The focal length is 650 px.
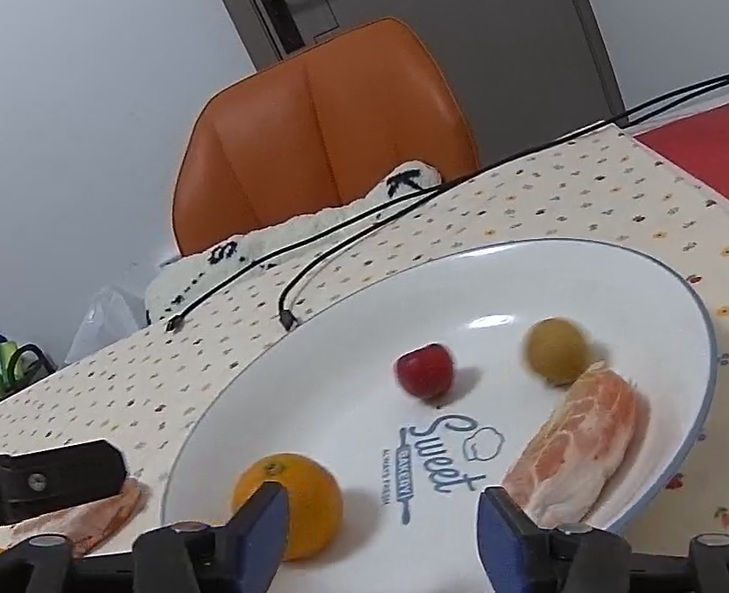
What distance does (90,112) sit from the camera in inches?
64.47

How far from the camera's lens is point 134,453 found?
0.362 meters

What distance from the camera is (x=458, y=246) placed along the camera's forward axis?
417 mm

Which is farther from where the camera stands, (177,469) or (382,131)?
(382,131)

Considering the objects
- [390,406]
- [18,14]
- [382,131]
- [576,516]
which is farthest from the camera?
[18,14]

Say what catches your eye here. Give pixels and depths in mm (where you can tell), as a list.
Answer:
- peeled pink citrus segment (577, 448): 178 mm
- round olive-green fruit (557, 351): 235 mm
- white plate (669, 307): 209 mm
- orange (298, 504)
- small red fruit (425, 369): 264 mm

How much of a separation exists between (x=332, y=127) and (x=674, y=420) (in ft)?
2.579

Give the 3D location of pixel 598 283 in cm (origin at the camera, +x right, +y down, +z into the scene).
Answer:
(9.4, -0.6, 25.1)

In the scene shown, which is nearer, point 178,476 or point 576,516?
point 576,516

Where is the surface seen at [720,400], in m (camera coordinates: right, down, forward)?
(0.124, 0.035, 0.202)

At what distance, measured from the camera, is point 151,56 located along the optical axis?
1591mm

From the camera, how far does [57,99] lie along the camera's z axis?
1614 mm

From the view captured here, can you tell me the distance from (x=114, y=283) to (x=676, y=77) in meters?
1.583

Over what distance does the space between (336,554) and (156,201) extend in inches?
65.80

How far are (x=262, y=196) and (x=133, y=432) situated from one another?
23.65 inches

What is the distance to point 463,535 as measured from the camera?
0.653 ft

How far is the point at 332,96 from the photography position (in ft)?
2.893

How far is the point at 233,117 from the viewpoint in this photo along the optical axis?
3.077ft
